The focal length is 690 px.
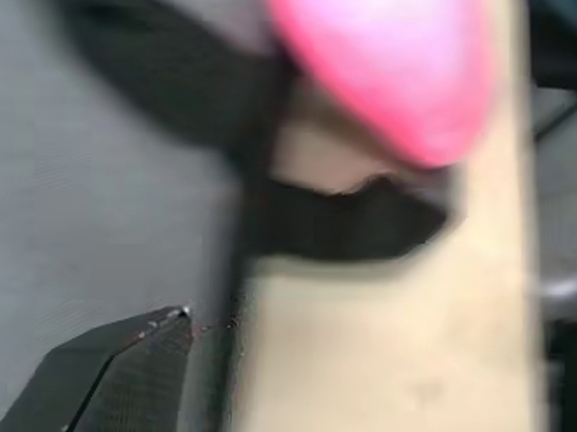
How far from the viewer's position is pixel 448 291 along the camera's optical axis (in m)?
0.223

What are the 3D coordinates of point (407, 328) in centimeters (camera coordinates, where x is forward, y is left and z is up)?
(21.2, -3.7, -3.5)

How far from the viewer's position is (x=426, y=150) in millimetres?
242

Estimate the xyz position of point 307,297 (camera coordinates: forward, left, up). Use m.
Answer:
(0.213, -0.006, -0.025)

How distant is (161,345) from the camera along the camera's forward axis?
0.091 m

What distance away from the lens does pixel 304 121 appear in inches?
9.72

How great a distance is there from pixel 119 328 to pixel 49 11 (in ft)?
0.528

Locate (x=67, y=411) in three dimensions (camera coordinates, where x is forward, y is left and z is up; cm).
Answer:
(6.9, 2.2, -1.9)

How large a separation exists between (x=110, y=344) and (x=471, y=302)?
162 mm

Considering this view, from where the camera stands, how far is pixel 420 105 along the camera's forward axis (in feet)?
0.788

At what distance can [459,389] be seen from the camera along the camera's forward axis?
0.657ft

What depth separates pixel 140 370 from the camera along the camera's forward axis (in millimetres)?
84

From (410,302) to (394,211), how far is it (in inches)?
1.30

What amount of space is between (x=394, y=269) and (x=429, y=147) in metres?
0.047

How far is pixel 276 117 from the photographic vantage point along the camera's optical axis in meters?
0.244

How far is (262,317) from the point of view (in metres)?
0.204
